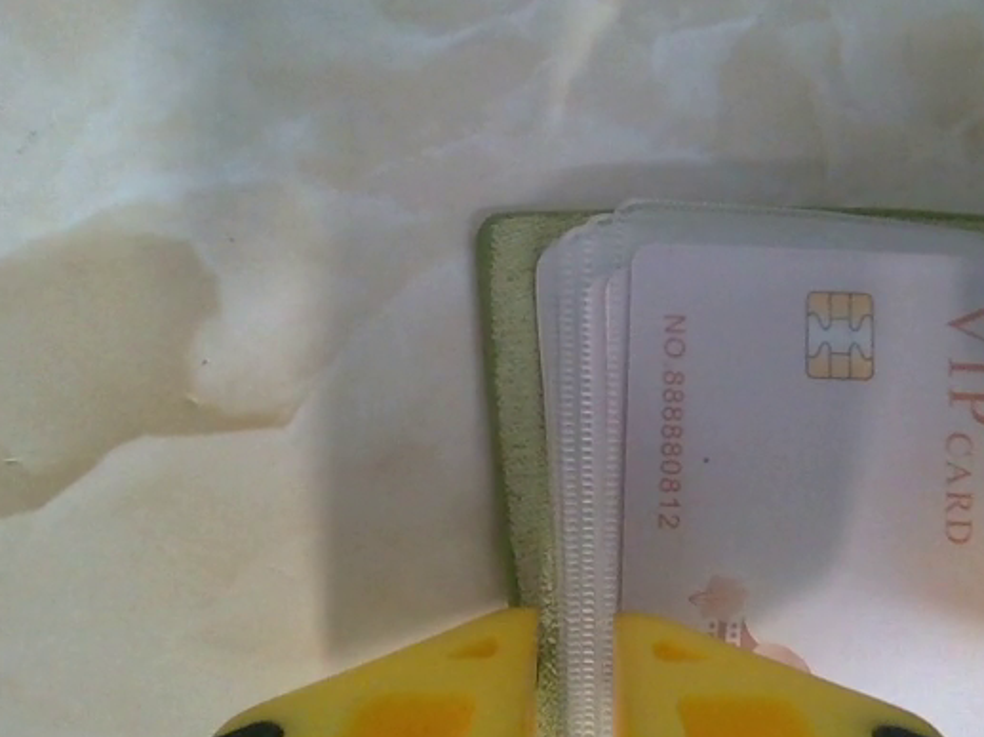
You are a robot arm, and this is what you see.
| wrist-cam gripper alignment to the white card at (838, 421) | Right by 34 millimeters and up by 24 millimeters |
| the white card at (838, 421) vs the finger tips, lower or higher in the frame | Higher |
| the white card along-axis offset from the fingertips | 16 millimeters |
